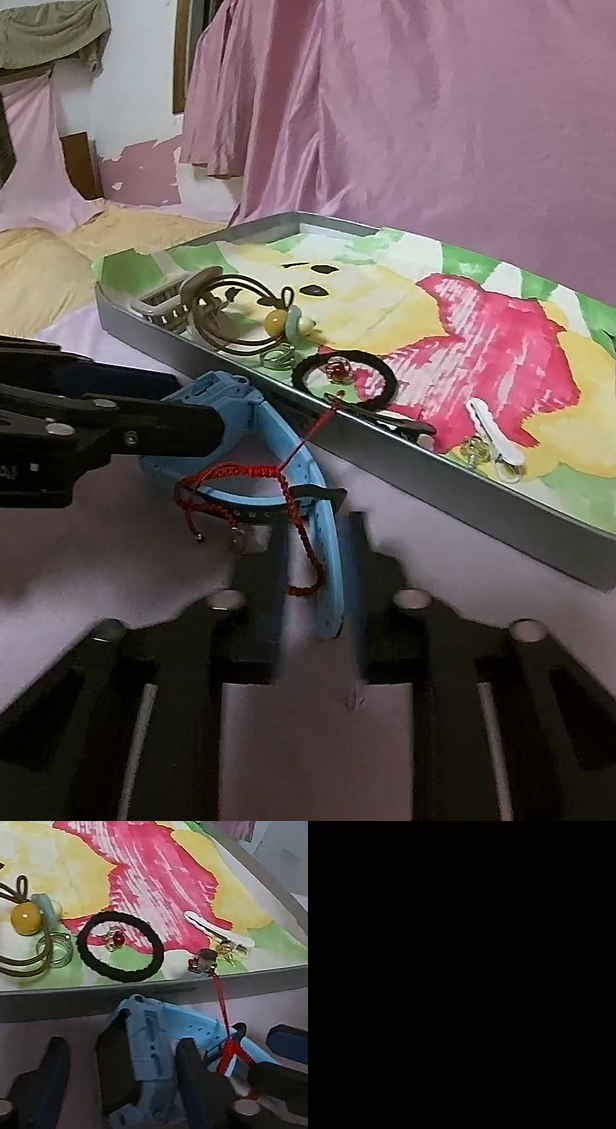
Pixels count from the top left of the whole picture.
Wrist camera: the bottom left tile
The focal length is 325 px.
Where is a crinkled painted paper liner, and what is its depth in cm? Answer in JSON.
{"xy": [154, 860], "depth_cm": 29.7}
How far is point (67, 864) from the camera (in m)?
0.249
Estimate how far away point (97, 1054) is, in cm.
14.2
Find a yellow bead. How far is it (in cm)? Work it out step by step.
Position in the image: (24, 918)
Edge pixels: (19, 903), (33, 934)
Span in pixels = √((33 - 19)² + (934 - 903)²) = 34 px
True span ≈ 1.8 cm
Depth = focal length · true span / span in pixels = 325 · 1.8 / 34 = 17.2 cm
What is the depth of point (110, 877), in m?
0.254
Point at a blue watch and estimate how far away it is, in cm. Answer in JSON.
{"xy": [132, 1071], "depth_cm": 10.9}
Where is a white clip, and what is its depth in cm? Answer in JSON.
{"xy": [212, 929], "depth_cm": 23.3}
